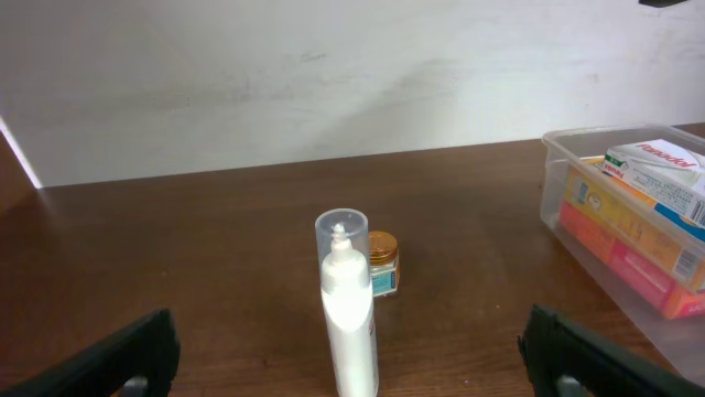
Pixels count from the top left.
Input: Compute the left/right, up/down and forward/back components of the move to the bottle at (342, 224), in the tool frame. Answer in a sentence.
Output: In the gripper's own frame, the offset from the fingertips to the bottle at (342, 224) is 0.005 metres to the left, 0.024 metres down and 0.096 metres forward.
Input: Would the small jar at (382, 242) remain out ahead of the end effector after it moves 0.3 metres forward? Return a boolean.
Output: False
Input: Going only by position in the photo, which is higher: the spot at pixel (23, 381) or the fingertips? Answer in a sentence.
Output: In the photo, the fingertips appear higher than the spot at pixel (23, 381).
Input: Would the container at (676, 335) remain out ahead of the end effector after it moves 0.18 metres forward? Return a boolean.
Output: False
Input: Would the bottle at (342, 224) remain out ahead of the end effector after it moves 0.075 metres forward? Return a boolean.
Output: True
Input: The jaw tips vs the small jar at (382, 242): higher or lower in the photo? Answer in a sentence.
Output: The jaw tips are lower in the photo.
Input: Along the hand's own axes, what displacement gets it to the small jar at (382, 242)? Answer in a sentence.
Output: In the end effector's own frame, reaching the small jar at (382, 242) takes a move of 0.026 metres to the right, 0.101 metres down and 0.198 metres forward.
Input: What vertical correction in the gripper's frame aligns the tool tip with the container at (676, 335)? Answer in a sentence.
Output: The gripper's vertical error to the container at (676, 335), expressed in its own frame, is 0.125 metres down.
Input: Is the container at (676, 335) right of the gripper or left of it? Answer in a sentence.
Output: To reach the container at (676, 335), the hand has to go right.
